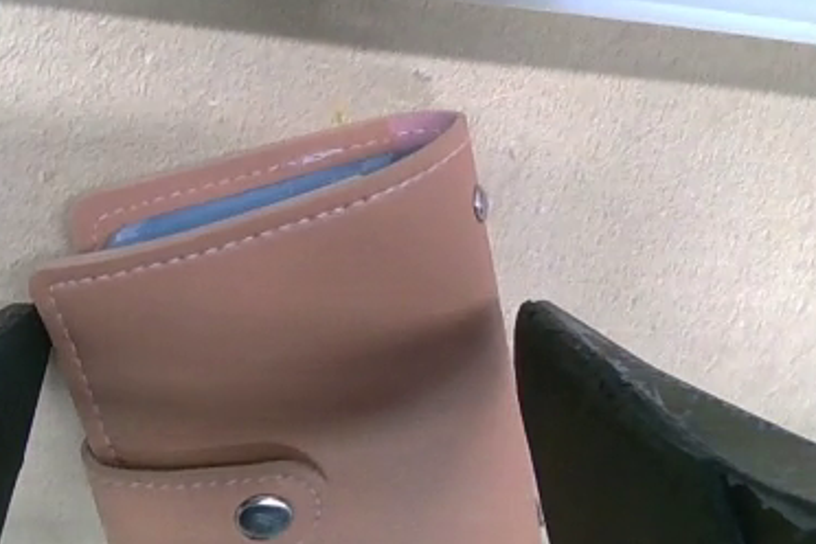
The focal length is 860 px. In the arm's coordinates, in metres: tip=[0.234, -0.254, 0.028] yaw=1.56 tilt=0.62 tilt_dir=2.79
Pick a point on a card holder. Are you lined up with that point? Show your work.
Card holder: pixel (286, 369)
Spot straight below the gripper: (277, 322)
Error right in the picture ≈ 0.000 m
Error up in the picture ≈ -0.005 m
Picture right, in the arm's axes = (cos(yaw), sin(yaw)) = (cos(1.56), sin(1.56)) = (0.011, 1.000)
Picture up, in the arm's axes = (-sin(yaw), cos(yaw)) = (-1.000, 0.011)
Move = error right × picture right + error up × picture up = 0.000 × (0.011, 1.000) + (-0.005) × (-1.000, 0.011) = (0.005, 0.000) m
New position = tip + move = (0.234, -0.254) + (0.005, 0.000) = (0.239, -0.254) m
Length of the move = √(0.005² + 0.000²) = 0.005 m
Lined up (within 0.02 m)? 0.005 < 0.02, so yes
